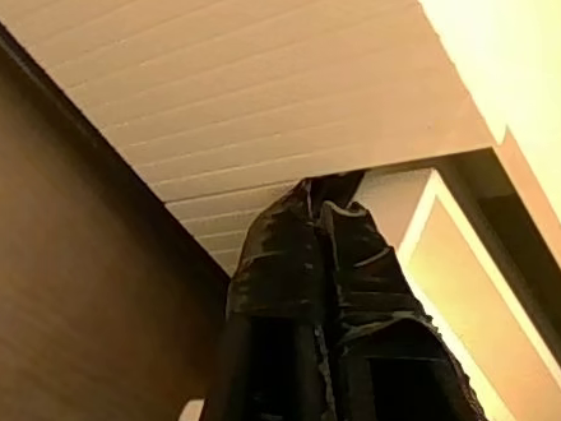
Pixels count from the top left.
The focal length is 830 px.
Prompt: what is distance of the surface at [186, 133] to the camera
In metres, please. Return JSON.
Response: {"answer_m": 0.501}

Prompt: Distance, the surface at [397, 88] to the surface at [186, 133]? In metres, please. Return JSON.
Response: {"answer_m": 0.132}

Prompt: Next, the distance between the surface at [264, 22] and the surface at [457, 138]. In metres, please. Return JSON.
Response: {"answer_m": 0.121}

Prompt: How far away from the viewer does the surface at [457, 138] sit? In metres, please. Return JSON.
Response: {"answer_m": 0.457}

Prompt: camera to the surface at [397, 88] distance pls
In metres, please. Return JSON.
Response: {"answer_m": 0.440}

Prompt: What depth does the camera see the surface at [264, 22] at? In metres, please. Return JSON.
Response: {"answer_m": 0.430}

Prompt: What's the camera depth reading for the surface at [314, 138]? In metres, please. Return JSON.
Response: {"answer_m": 0.480}

